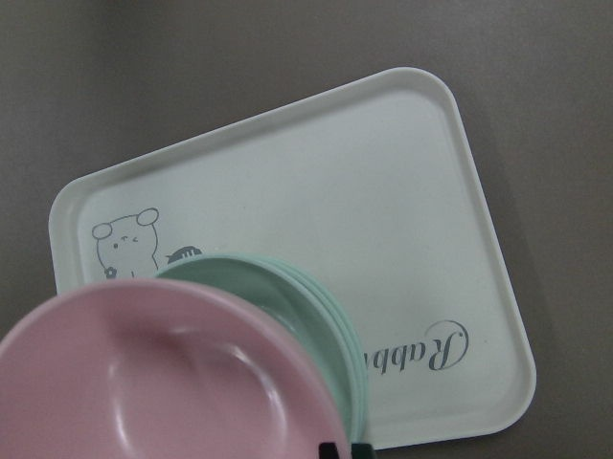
The depth gap between the point at (x=242, y=267) and the farther point at (x=196, y=88) is 2.1 inches.
When the point at (x=335, y=30) and the point at (x=2, y=83) are compared by distance to the camera, the closer is the point at (x=335, y=30).
The depth of the point at (x=363, y=355) is 10.7 inches.
The point at (x=467, y=388) lies at roughly 10.1 inches from the camera.
The distance between the lens and the point at (x=186, y=133) is 12.8 inches.
